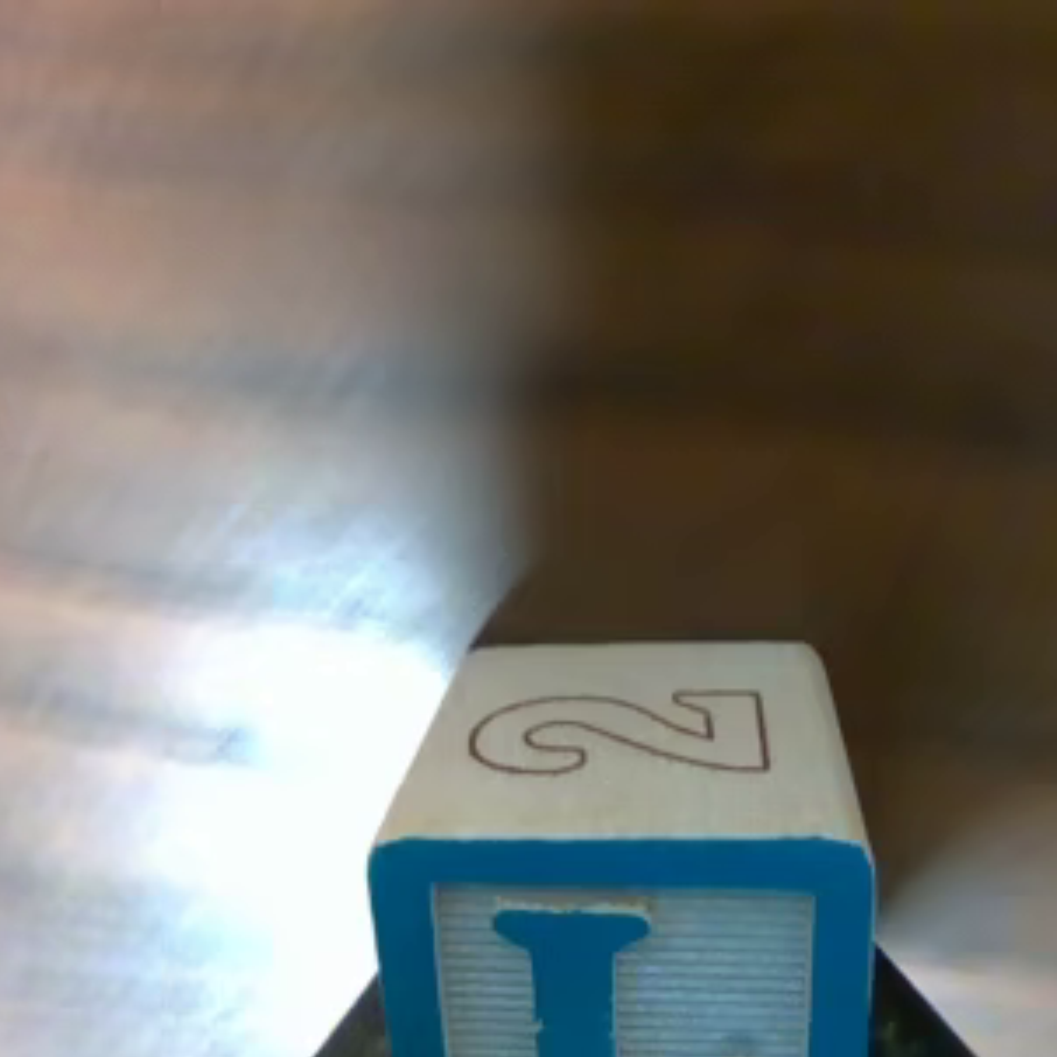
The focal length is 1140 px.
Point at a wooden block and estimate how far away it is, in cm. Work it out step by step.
Location: (621, 869)
Opposite edges: (379, 934), (873, 934)
Apparent size = 873 − 379 = 494 px
True size ≈ 3.0 cm
Distance from the camera = focal length × true size / apparent size = 1140 × 3.0 / 494 = 6.9 cm
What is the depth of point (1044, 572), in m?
0.089
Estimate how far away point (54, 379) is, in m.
0.090
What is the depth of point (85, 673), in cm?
9.9
